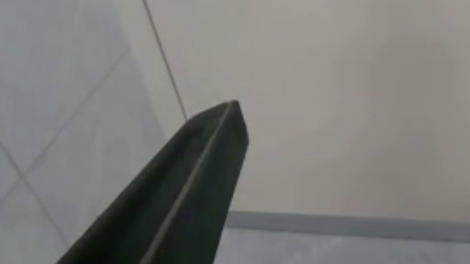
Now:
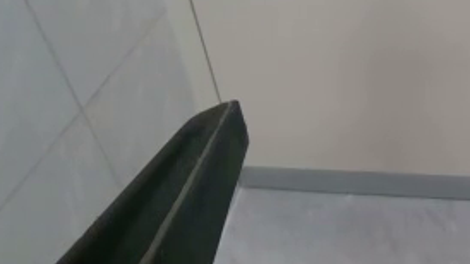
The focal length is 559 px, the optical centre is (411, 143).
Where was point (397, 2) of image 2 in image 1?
[387, 42]
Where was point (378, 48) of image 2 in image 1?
[367, 91]
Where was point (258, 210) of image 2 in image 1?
[240, 253]
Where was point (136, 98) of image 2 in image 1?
[92, 153]
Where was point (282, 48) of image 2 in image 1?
[261, 90]
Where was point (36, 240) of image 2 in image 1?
out of view
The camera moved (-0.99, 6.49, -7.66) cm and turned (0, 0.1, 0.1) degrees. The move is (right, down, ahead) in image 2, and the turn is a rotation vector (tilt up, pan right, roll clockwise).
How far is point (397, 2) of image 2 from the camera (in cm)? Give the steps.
Same point in image 1: (387, 42)
Lens distortion: small
Without the rotation = (387, 42) rotated by (0, -0.1, -0.1) degrees = (386, 42)
Disparity in y = 42 - 2 = 40 px
Pixels from centre = 42 - 143 = -101 px
Depth = (focal length * move down - pixels from centre * move ahead) / disparity = (559 * 6.49 - (-101) * (-7.66)) / 40 = (3627.91 - 773.66) / 40 = 2854.25 / 40 = 71.4 cm
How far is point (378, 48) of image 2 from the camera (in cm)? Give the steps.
Same point in image 1: (367, 91)
Lens distortion: small
Without the rotation = (367, 91) rotated by (0, -0.1, -0.1) degrees = (366, 91)
Disparity in y = 91 - 48 = 43 px
Pixels from centre = 91 - 143 = -52 px
Depth = (focal length * move down - pixels from centre * move ahead) / disparity = (559 * 6.49 - (-52) * (-7.66)) / 43 = (3627.91 - 398.32) / 43 = 3229.59 / 43 = 75.1 cm
